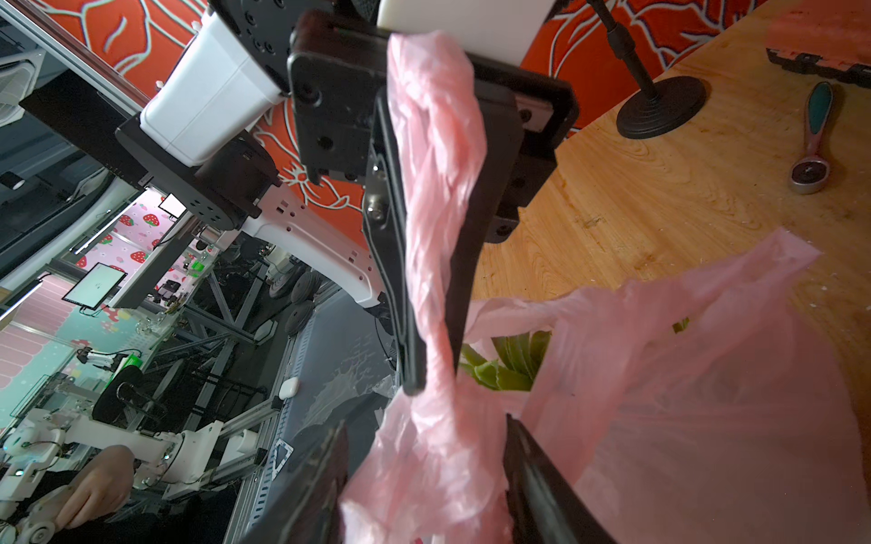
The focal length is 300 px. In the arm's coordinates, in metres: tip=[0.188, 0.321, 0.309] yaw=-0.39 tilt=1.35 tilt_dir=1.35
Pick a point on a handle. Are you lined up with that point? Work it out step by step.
Handle: at (438, 189)
Where the gripper would land if lowered straight down: (428, 438)
Offset right in the image ≈ 0.040 m
Offset up in the image ≈ 0.028 m
Image right, in the arm's axes = (cos(yaw), sin(yaw)) = (cos(-0.39), sin(-0.39)) = (0.925, -0.380)
Image up, in the arm's axes = (-sin(yaw), cos(yaw)) = (0.380, 0.925)
Move = offset right × image right + offset up × image up = 0.040 × (0.925, -0.380) + 0.028 × (0.380, 0.925) = (0.048, 0.011) m
Goal = tip + move = (0.188, 0.321) + (0.048, 0.011) = (0.236, 0.332) m
Distance to move = √(0.048² + 0.011²) = 0.049 m
Lined up (within 0.02 m)? 0.049 ≥ 0.02, so no
